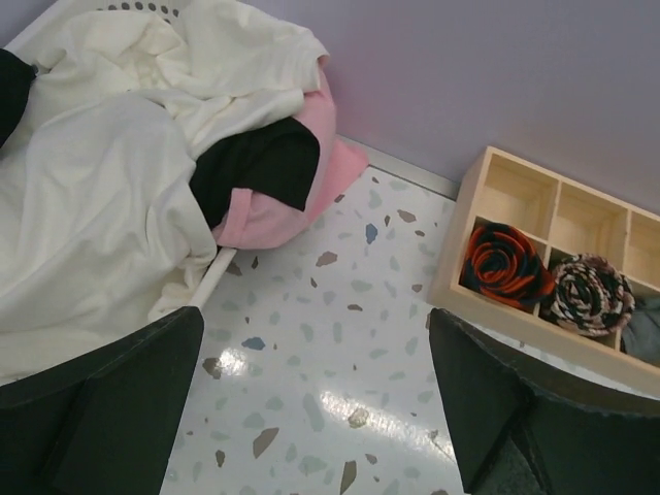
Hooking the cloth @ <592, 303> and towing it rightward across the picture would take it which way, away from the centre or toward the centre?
Away from the centre.
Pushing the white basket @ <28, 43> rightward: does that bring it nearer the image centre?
Yes.
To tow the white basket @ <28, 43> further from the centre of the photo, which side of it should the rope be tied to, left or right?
Left.
